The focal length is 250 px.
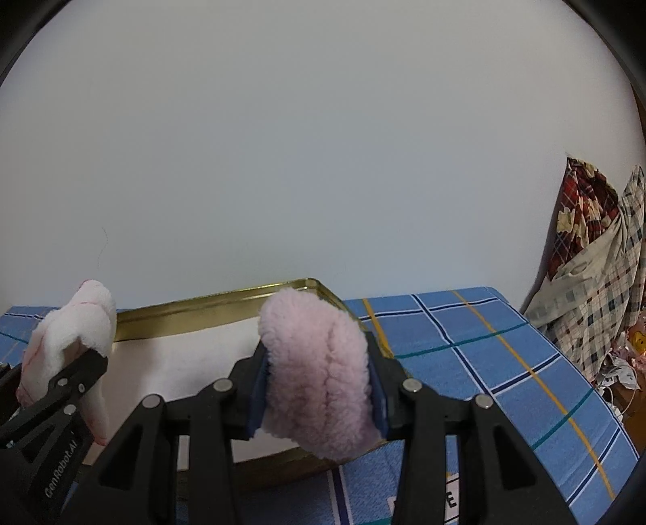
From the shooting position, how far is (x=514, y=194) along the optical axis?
29.8 centimetres

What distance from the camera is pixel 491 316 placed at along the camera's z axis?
10.98 inches

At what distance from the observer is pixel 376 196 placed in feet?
0.93

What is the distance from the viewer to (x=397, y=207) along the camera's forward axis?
293mm

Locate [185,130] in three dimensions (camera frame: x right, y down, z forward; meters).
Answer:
(-0.152, -0.170, 0.224)

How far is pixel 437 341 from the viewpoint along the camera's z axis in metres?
0.25

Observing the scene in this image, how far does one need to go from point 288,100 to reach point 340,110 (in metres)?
0.06

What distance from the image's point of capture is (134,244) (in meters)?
0.27

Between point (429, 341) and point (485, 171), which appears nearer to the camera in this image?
point (429, 341)

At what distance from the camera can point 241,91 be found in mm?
214

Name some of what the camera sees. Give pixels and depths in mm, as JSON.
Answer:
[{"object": "blue checked sheet", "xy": [485, 347], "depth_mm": 227}]

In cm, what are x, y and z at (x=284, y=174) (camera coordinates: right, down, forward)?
(-3.5, -11.5, 26.3)

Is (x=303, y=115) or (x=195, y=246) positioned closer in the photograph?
(x=303, y=115)

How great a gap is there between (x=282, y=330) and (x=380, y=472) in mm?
127

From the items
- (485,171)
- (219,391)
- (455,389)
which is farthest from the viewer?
(485,171)

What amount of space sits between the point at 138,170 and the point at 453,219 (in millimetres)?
428

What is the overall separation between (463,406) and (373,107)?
0.975 feet

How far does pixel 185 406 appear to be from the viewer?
6.9 centimetres
